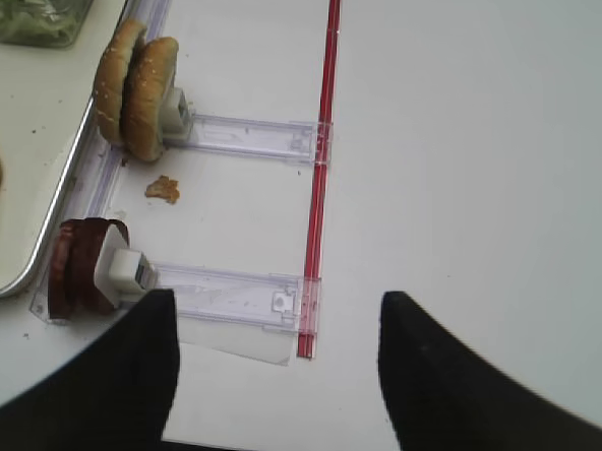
closer_to_gripper the brown crumb @ [165, 187] or the tray @ [34, 89]:
the brown crumb
